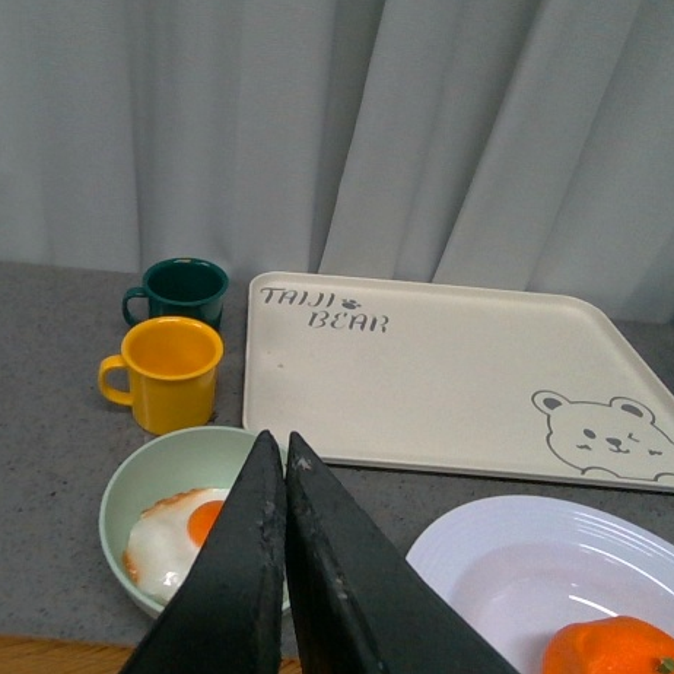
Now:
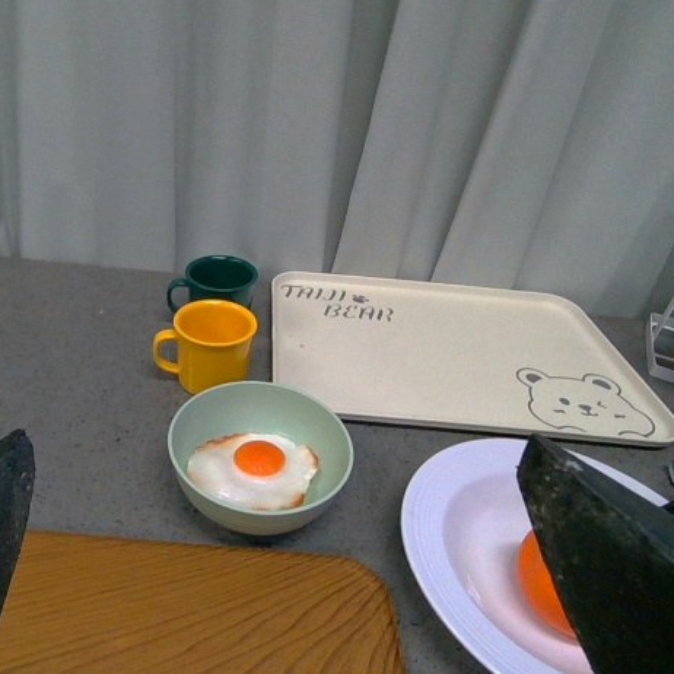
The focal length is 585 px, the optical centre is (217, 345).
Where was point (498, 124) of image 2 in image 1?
[515, 101]
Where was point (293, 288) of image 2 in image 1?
[275, 291]
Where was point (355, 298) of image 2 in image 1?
[345, 303]
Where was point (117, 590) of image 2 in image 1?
out of view
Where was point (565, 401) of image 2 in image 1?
[590, 434]
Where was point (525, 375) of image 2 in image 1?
[543, 400]
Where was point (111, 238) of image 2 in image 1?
[65, 235]
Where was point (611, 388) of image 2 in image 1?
[644, 416]
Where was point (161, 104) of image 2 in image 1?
[113, 78]
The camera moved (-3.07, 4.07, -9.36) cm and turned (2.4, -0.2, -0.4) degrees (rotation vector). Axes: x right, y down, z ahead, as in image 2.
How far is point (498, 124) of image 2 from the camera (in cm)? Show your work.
Match in image 1: (515, 101)
Lens distortion: small
With the camera's turn undone = (515, 101) rotated by (-2.4, 0.2, 0.4) degrees = (514, 131)
Disparity in x = 514 - 498 = 16 px
Pixels from centre = 514 - 217 = 297 px
Depth = (focal length × move right - pixels from centre × move ahead) / disparity = (585 × (-3.07) - 297 × (-9.36)) / 16 = (-1795.95 - (-2779.92)) / 16 = 983.97 / 16 = 61.5 cm
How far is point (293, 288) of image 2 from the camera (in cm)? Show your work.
Match in image 1: (275, 291)
Lens distortion: small
With the camera's turn undone = (275, 291) rotated by (-2.4, 0.2, 0.4) degrees = (277, 316)
Disparity in y = 316 - 288 = 28 px
Pixels from centre = 316 - 345 = -29 px
Depth = (focal length × move down - pixels from centre × move ahead) / disparity = (585 × 4.07 - (-29) × (-9.36)) / 28 = (2380.95 - 271.44) / 28 = 2109.51 / 28 = 75.3 cm
